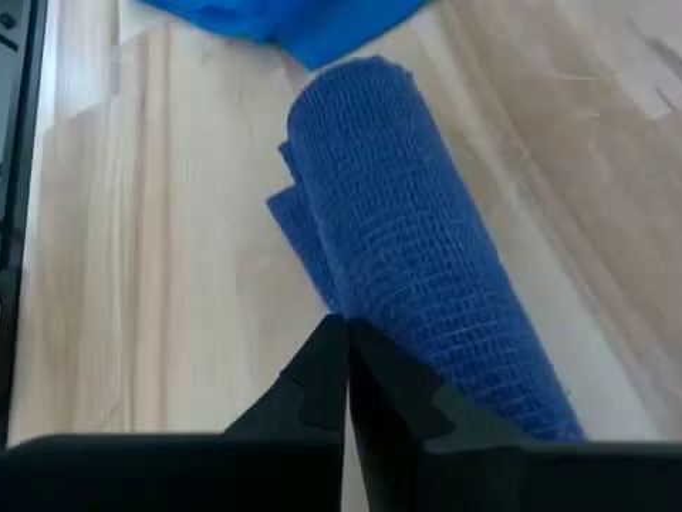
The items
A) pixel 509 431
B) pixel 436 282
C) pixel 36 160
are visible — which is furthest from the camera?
pixel 36 160

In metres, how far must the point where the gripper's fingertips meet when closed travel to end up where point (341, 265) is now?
0.02

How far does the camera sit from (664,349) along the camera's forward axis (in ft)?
0.36

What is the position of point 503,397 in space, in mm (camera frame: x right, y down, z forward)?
(31, 27, 90)

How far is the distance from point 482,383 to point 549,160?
0.251ft

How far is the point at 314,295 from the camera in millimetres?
139

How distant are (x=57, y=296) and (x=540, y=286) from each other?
0.544ft

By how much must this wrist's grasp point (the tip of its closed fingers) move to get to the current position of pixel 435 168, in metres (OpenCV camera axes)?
(0.020, -0.040, 0.004)

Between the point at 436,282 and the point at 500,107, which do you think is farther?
the point at 500,107

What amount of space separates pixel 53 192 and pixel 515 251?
7.28 inches

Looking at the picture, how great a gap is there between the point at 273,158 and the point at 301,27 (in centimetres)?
5.7

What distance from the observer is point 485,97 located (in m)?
0.15

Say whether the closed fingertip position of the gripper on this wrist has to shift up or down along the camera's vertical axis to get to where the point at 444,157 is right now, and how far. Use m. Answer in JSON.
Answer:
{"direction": "up", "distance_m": 0.044}

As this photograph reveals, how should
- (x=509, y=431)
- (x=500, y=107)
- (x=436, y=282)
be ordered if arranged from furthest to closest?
(x=500, y=107), (x=436, y=282), (x=509, y=431)

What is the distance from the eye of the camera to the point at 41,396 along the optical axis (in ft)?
0.50

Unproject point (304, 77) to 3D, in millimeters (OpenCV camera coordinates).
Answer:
(-14, -68, 175)

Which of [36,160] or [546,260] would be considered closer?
[546,260]

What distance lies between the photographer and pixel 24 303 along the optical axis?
0.559ft

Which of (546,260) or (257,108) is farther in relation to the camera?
(257,108)

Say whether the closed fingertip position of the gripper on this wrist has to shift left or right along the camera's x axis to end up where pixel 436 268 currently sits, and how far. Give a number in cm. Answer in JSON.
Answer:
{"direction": "right", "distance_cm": 1.8}

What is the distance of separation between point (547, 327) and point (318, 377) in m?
0.07

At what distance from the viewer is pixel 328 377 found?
0.07 m

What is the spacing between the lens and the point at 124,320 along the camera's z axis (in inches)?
6.08

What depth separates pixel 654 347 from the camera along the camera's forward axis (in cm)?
11.2

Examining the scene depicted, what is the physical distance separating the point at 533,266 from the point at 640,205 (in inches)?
1.23

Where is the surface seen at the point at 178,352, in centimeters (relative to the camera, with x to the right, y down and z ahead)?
(-5.2, 3.1, 14.4)

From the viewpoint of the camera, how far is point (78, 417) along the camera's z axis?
144mm
